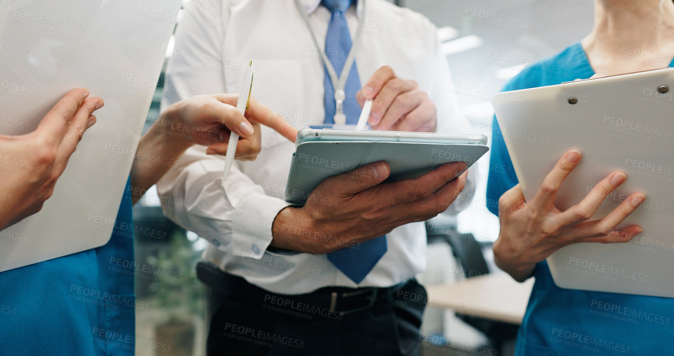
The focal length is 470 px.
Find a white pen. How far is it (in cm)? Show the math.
Position in the image: (242, 109)
Edges: (224, 180), (252, 61)
Size in pixels = sqrt((252 - 224)^2 + (180 - 61)^2) = 122 px
True size ≈ 14.5 cm
Depth = focal length * true size / size in pixels = 470 * 14.5 / 122 = 55.9 cm
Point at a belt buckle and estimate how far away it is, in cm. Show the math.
Position in the image: (352, 294)
Edges: (330, 304), (376, 296)
Size in pixels = sqrt((376 - 330)^2 + (304 - 296)^2) = 47 px
True size ≈ 6.8 cm
Depth = focal length * true size / size in pixels = 470 * 6.8 / 47 = 68.0 cm
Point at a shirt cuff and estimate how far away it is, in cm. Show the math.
Position in the image: (254, 225)
Edges: (241, 256), (267, 195)
Size in pixels = sqrt((267 - 241)^2 + (256 - 195)^2) = 66 px
True size ≈ 9.1 cm
Depth = focal length * true size / size in pixels = 470 * 9.1 / 66 = 64.8 cm
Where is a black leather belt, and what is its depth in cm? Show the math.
Position in the image: (312, 298)
Edges: (197, 276), (391, 298)
Size in pixels = sqrt((391 - 197)^2 + (298 - 276)^2) = 195 px
True size ≈ 29.7 cm
Depth = focal length * true size / size in pixels = 470 * 29.7 / 195 = 71.6 cm
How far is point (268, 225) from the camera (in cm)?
63.1
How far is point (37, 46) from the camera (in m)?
0.39
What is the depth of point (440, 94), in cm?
85.6
